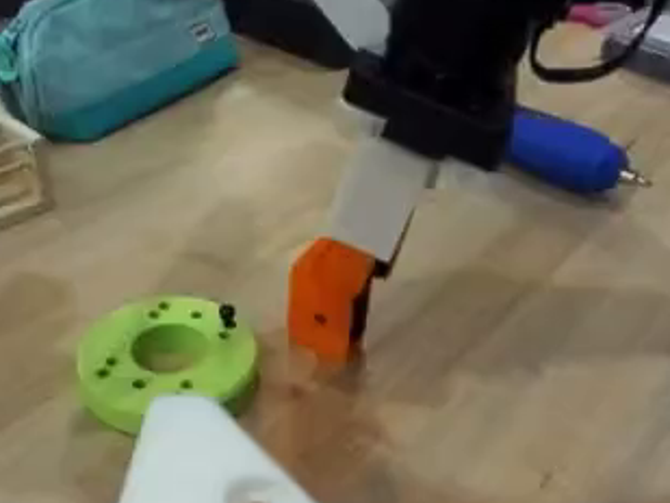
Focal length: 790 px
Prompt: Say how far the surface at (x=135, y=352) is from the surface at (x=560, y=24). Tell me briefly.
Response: The distance of the surface at (x=135, y=352) from the surface at (x=560, y=24) is about 72.6 centimetres.

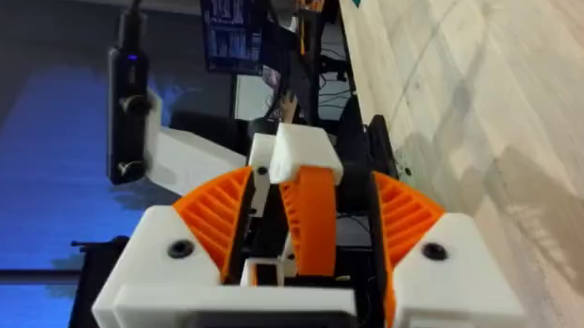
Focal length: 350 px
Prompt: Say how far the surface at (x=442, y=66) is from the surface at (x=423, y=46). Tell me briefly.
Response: The distance of the surface at (x=442, y=66) from the surface at (x=423, y=46) is about 5.3 centimetres.

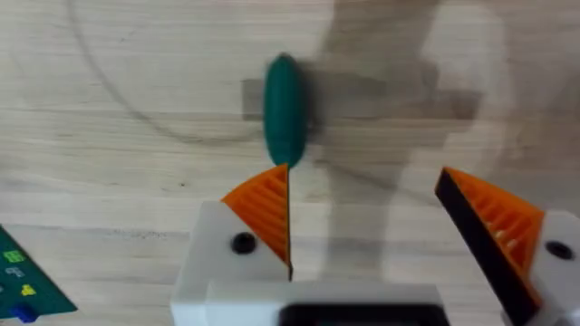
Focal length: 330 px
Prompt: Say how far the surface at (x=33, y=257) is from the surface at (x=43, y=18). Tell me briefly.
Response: The distance of the surface at (x=33, y=257) from the surface at (x=43, y=18) is about 28.8 centimetres.

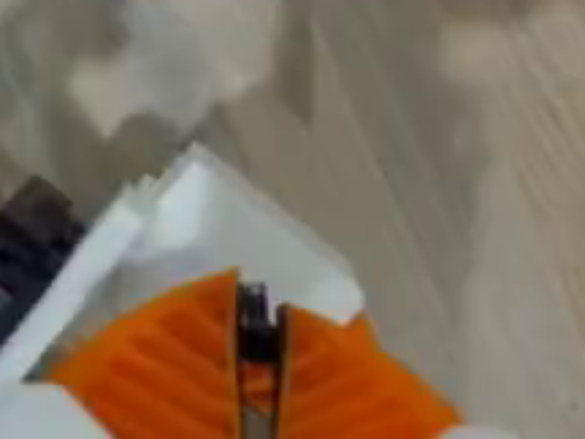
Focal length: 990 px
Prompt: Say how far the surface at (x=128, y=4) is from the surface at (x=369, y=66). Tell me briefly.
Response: The distance of the surface at (x=128, y=4) from the surface at (x=369, y=66) is about 9.5 centimetres.

